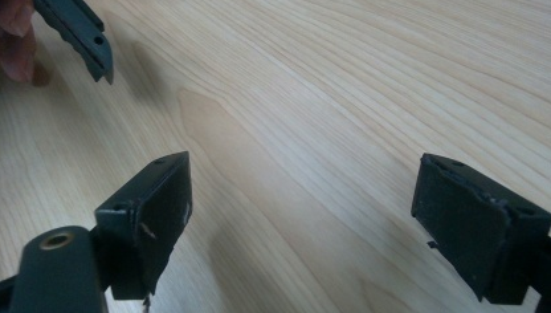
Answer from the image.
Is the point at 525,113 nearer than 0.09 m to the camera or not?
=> no
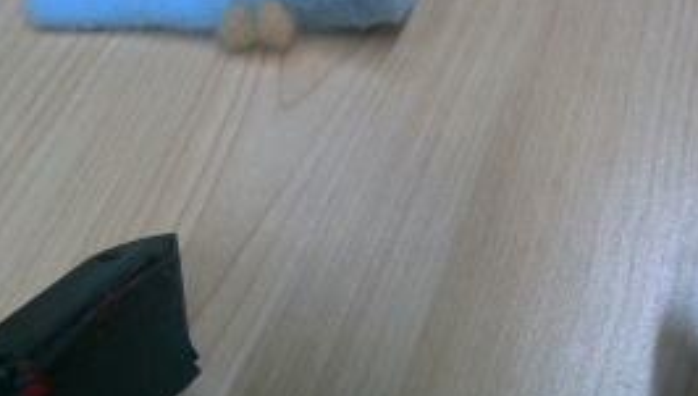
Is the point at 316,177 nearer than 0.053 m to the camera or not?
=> no
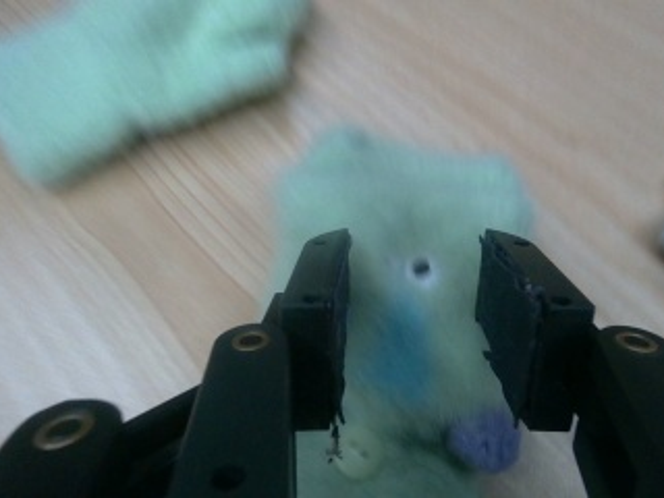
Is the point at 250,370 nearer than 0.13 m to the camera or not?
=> yes
